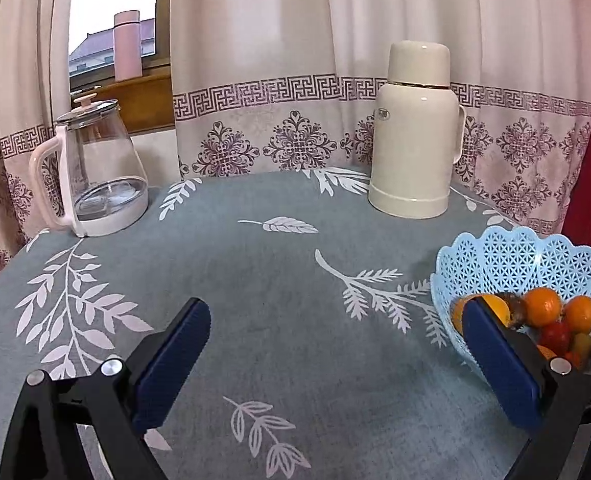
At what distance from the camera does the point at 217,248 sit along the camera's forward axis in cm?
37.1

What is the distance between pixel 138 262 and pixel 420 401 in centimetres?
33.3

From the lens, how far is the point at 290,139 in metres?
0.611

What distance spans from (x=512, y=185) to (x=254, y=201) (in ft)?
2.251

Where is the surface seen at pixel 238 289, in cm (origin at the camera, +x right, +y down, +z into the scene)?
(-5.7, 4.9, 30.8)

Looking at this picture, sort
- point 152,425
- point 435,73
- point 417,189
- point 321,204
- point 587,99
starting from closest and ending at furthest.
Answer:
point 152,425
point 435,73
point 417,189
point 321,204
point 587,99

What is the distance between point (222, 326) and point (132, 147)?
1.136ft

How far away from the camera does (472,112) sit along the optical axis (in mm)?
548

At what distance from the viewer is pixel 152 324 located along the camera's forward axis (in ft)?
0.876

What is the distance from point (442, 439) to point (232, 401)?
14.4 centimetres

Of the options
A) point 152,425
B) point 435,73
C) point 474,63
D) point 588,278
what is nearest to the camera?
point 152,425

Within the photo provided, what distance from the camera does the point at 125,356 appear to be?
0.231 meters

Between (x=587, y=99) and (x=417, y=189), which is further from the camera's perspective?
(x=587, y=99)

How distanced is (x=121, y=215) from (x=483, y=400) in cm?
49.4

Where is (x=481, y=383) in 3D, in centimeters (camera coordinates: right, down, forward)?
(13.2, 11.1, 18.5)

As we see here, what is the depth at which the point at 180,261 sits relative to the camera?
350 mm

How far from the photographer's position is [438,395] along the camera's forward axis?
0.612 ft

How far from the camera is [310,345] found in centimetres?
24.3

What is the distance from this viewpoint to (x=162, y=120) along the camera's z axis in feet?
1.923

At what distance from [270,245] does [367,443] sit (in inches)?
9.79

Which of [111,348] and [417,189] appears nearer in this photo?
[111,348]

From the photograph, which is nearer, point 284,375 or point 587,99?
point 284,375

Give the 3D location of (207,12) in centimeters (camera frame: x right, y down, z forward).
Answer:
(-17.9, -41.3, 45.6)
